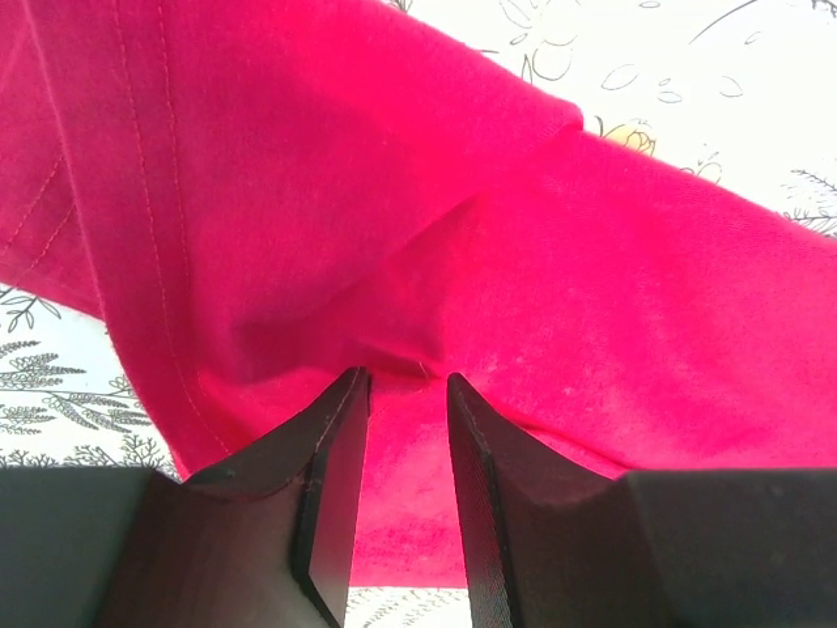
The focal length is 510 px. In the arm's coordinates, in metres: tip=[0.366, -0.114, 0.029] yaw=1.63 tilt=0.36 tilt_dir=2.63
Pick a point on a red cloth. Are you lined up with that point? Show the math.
Red cloth: pixel (432, 209)
Spot straight below the gripper: (397, 361)
Error right in the picture ≈ 0.009 m
Error up in the picture ≈ 0.050 m
Picture right, in the arm's axes = (cos(yaw), sin(yaw)) = (cos(1.63), sin(1.63)) = (-0.059, 0.998)
Picture up, in the arm's axes = (-sin(yaw), cos(yaw)) = (-0.998, -0.059)
Move = error right × picture right + error up × picture up = 0.009 × (-0.059, 0.998) + 0.050 × (-0.998, -0.059) = (-0.050, 0.006) m
Goal = tip + move = (0.366, -0.114) + (-0.050, 0.006) = (0.316, -0.108) m
Length of the move = √((-0.050)² + 0.006²) = 0.050 m
Lined up (within 0.02 m)? 0.050 ≥ 0.02, so no
